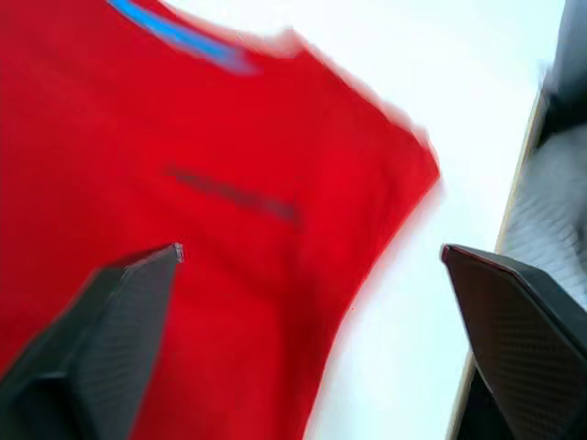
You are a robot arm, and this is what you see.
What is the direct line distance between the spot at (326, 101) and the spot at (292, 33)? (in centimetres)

6.1 centimetres

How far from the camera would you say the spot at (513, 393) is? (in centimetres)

7.1 centimetres

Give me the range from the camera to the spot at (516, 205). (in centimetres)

22.3 centimetres

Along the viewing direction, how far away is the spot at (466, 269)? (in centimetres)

9.0 centimetres

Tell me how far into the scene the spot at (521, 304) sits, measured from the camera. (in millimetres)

68 millimetres

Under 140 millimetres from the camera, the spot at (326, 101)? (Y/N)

N

